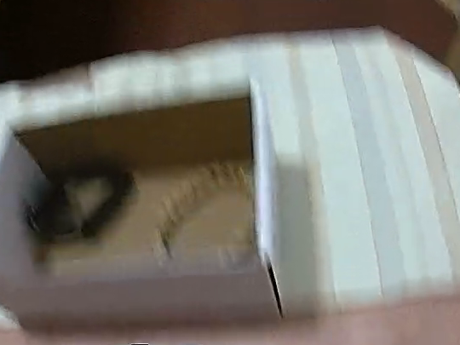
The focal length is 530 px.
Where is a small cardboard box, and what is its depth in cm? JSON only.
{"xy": [118, 277], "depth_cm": 27.1}
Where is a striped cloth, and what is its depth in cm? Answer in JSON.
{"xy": [383, 184], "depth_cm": 32.1}
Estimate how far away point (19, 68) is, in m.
1.294
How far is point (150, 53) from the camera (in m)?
1.176
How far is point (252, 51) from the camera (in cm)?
42.1
